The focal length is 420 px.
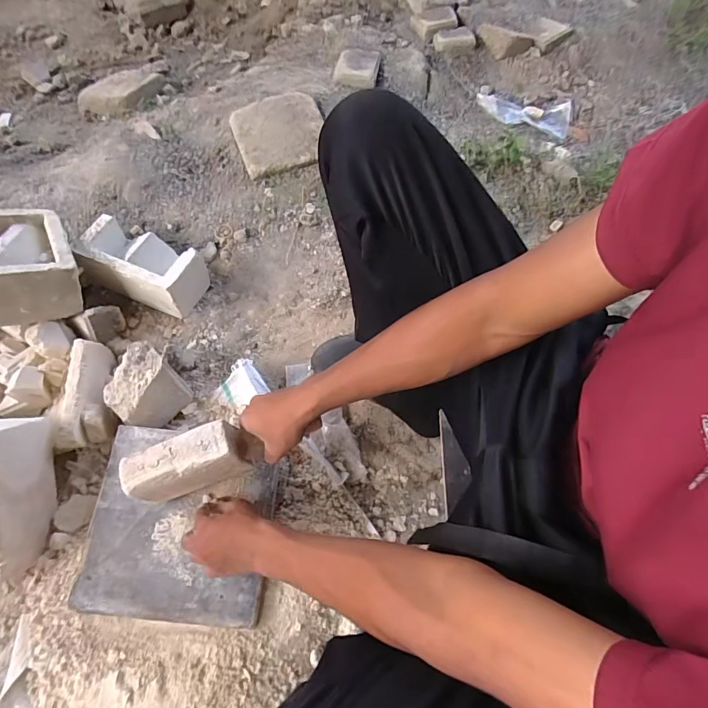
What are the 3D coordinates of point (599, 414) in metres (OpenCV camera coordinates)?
(0.190, 0.047, 0.328)

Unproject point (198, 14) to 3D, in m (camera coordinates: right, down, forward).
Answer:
(-0.554, -1.213, 1.507)

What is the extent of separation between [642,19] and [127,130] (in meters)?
1.465

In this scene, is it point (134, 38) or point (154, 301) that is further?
point (134, 38)

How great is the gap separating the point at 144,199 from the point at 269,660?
0.876 meters

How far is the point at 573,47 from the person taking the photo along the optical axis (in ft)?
3.880

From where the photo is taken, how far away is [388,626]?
1.054 feet

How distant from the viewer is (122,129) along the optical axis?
1030 mm

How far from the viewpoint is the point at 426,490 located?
2.282ft

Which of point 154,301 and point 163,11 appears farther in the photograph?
point 163,11

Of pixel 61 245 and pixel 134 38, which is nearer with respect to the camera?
pixel 61 245

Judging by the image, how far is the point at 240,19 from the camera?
4.748 ft

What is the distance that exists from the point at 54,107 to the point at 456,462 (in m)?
1.597

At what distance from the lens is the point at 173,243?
86.4 centimetres

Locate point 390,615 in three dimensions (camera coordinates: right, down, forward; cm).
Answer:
(2.8, 20.0, 32.3)

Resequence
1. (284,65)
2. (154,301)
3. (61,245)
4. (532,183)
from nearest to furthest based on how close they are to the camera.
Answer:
(61,245), (154,301), (532,183), (284,65)

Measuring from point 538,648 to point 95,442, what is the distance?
0.657m

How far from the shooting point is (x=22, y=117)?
1268 millimetres

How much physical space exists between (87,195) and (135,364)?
463 millimetres

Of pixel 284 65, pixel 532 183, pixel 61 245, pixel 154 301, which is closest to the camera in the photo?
pixel 61 245

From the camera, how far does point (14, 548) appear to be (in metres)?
0.565

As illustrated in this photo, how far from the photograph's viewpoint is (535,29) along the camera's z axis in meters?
1.216

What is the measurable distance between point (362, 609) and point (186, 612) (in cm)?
32.6
